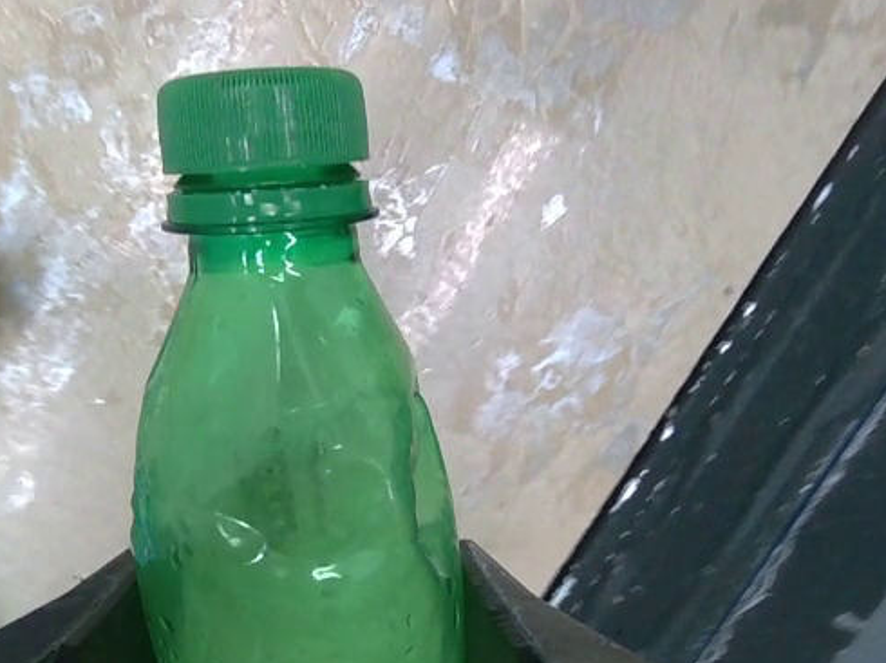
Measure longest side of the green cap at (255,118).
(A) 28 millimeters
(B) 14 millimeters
A
